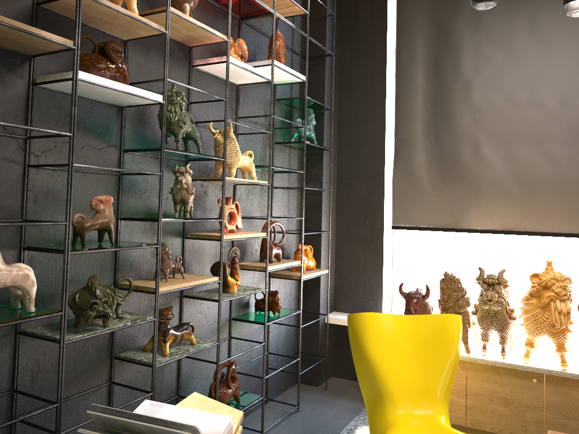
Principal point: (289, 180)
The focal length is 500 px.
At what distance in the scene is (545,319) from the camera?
9.86 ft

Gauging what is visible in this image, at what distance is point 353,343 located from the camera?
281 centimetres

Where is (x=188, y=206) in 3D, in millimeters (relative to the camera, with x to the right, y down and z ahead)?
(-521, 132, 2565)

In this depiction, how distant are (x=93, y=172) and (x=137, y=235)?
0.43 m

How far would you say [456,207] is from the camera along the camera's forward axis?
12.9 feet

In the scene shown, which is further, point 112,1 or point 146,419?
point 112,1

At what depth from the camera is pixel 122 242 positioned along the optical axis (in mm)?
2319

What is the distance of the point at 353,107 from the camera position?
14.4ft

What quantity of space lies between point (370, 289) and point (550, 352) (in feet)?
4.57

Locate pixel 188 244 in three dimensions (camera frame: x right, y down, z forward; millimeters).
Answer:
(-591, 373, 2930)

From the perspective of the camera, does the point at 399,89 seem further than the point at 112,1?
Yes

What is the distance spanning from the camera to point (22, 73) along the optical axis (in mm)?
2019

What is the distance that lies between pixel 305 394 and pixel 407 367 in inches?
57.0

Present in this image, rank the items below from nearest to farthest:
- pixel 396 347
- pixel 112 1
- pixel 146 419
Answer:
1. pixel 146 419
2. pixel 112 1
3. pixel 396 347

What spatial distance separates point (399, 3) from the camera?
4264 mm

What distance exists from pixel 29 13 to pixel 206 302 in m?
1.86

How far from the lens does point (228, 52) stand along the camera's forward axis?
2826 mm

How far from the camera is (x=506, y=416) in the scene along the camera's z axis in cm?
314

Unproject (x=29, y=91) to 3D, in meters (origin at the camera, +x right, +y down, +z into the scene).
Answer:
(-1.06, -0.37, 2.04)

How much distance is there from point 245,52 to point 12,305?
2.00 m

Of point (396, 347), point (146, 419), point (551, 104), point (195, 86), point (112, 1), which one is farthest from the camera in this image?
point (551, 104)

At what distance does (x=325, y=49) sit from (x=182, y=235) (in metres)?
1.98
